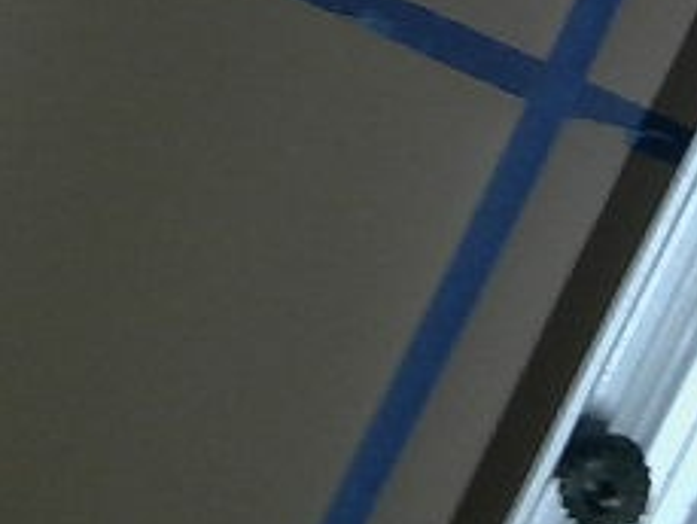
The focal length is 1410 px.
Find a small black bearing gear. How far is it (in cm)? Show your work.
Position in the image: (601, 470)
Opposite edges: (560, 461), (647, 505)
Span in the image = √((647 - 560)² + (505 - 461)²) = 97 px
Actual span ≈ 2.3 cm
Distance = focal length · actual span / span in the image = 1410 · 2.3 / 97 = 33.4 cm
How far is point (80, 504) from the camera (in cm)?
33.1
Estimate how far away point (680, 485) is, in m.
0.337
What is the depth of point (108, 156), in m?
0.316
